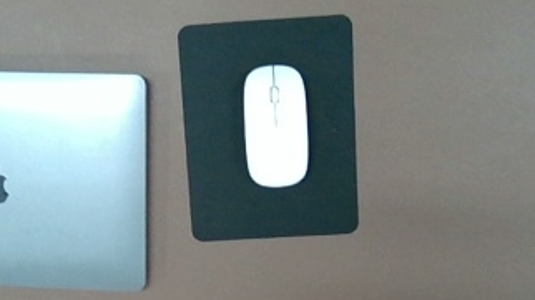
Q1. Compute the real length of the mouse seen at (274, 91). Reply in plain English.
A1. Taking its longest dimension, the mouse seen at (274, 91) measures about 4.5 in.

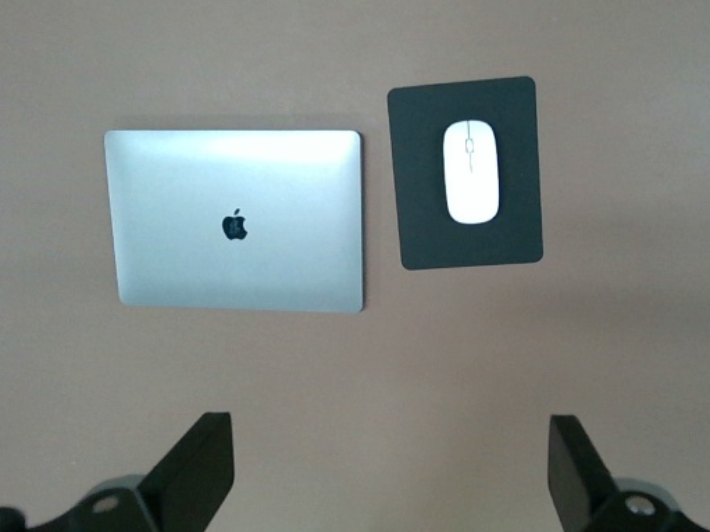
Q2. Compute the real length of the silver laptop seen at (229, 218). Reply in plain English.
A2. Taking its longest dimension, the silver laptop seen at (229, 218) measures about 12.1 in.

